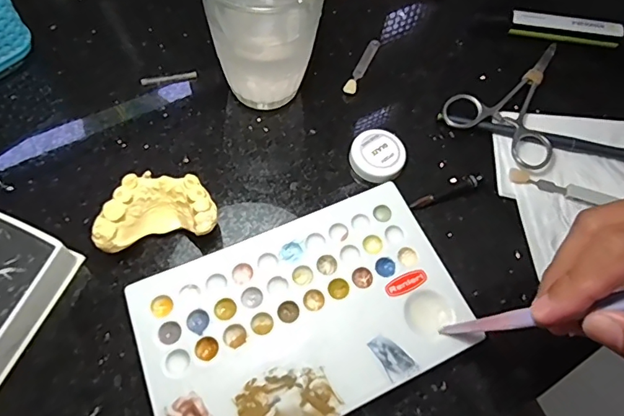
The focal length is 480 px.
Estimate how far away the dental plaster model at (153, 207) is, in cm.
25.3
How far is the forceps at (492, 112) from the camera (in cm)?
32.3
